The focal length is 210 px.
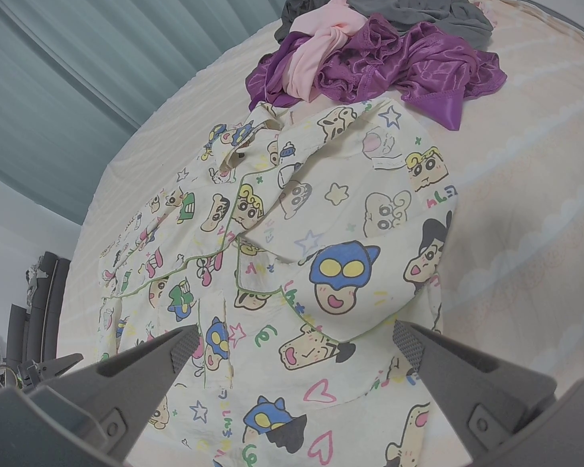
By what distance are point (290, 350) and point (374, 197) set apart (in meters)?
0.142

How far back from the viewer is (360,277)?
0.413 feet

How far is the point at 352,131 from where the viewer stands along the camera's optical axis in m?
0.197

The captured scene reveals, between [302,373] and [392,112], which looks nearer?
[302,373]

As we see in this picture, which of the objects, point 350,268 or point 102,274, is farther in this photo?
point 102,274

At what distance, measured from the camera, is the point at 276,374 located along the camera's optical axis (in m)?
0.144

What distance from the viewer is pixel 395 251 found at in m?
0.117

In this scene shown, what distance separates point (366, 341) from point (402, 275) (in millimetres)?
51

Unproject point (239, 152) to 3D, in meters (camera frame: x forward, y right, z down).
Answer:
(0.252, -0.069, -0.104)

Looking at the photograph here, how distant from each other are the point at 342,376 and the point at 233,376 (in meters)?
0.097

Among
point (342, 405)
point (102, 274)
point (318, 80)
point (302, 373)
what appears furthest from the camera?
point (102, 274)

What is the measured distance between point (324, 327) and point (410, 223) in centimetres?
9.1

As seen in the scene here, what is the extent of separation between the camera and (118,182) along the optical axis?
2.183 ft

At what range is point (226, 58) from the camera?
683 mm

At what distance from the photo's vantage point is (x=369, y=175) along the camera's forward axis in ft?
0.588

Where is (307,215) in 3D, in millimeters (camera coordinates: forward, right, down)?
(195, 15, -17)

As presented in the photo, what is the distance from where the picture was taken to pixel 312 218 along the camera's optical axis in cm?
19.1

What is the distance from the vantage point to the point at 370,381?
110mm

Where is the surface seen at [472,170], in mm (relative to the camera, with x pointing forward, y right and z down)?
(139, 156, -53)

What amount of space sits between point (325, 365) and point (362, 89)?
0.959ft

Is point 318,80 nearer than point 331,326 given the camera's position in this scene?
No

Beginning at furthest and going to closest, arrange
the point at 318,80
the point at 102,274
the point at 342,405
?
the point at 102,274 > the point at 318,80 > the point at 342,405

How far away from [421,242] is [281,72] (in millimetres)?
289
